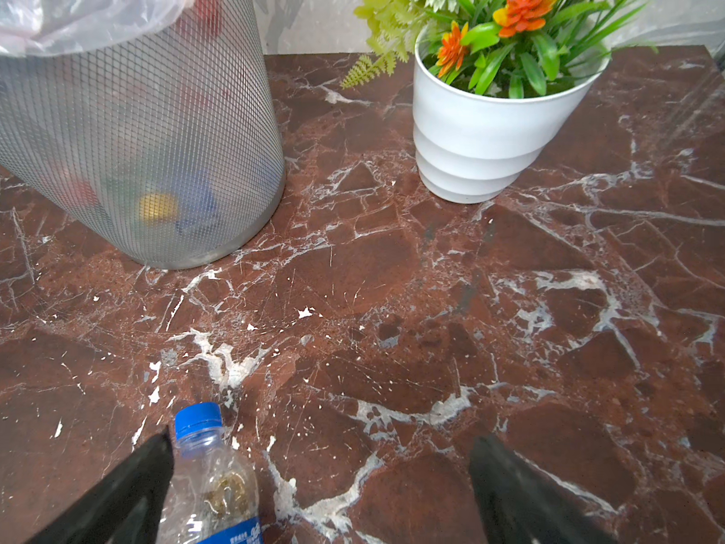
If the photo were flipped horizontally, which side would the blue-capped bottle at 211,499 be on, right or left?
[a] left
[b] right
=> [b] right
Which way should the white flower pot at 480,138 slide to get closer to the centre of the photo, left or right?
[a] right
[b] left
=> [b] left
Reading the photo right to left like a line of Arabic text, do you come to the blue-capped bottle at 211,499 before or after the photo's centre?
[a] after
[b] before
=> [a] after
